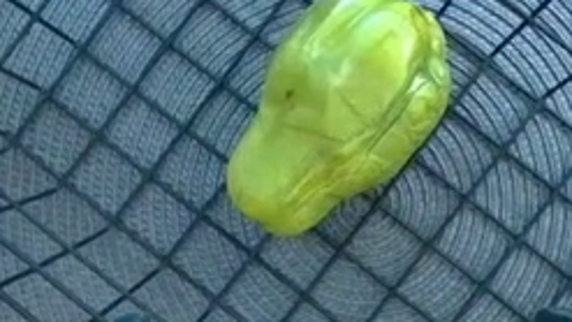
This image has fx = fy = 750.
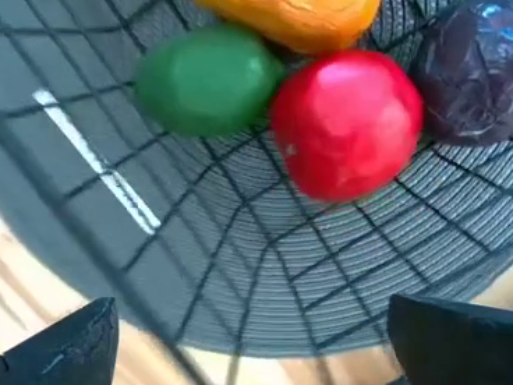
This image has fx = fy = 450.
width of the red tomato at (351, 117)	6.2 cm
